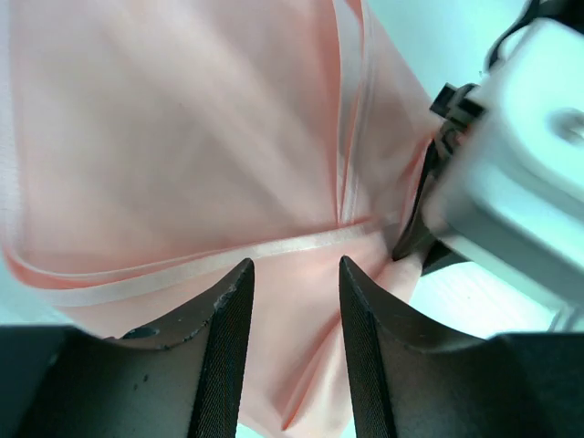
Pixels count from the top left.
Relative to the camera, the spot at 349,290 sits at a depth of 116 mm.
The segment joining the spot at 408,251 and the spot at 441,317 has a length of 65 mm.
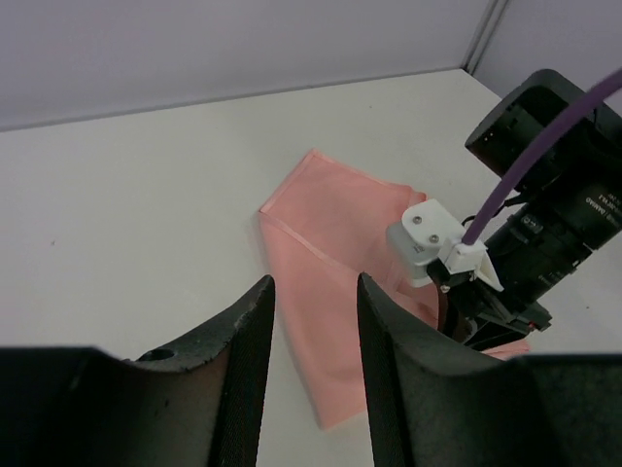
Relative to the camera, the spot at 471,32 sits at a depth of 774 mm.
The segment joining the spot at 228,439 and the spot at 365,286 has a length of 74 mm.
